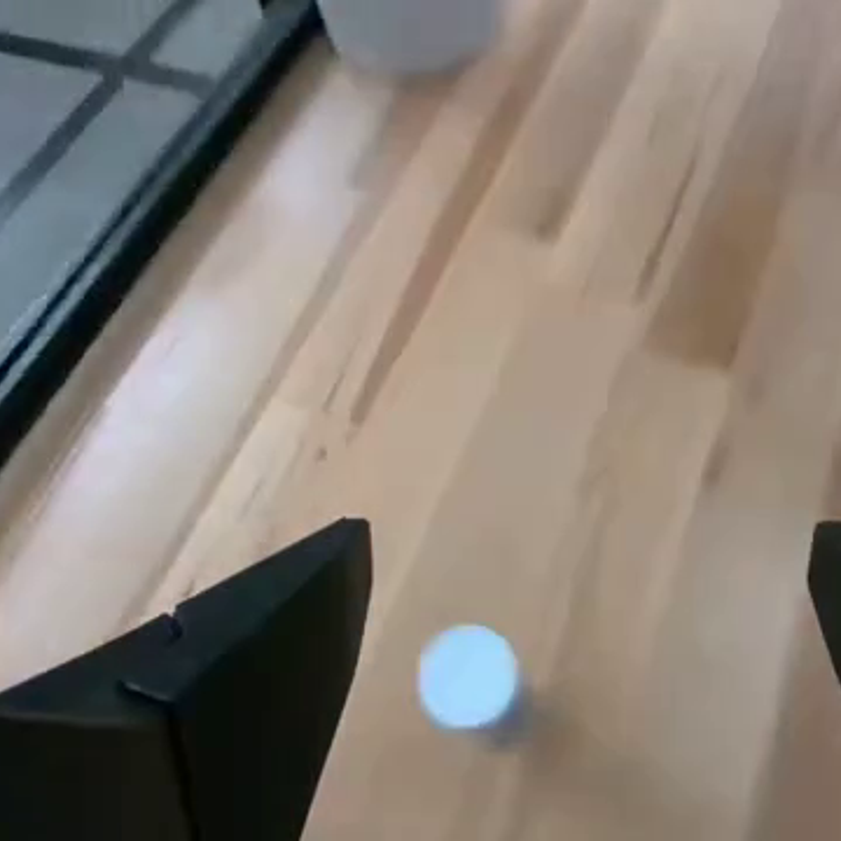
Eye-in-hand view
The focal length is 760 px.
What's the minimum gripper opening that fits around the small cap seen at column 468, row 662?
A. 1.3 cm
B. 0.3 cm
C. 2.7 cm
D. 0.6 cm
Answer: C
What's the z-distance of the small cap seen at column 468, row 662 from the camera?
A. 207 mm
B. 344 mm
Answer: A
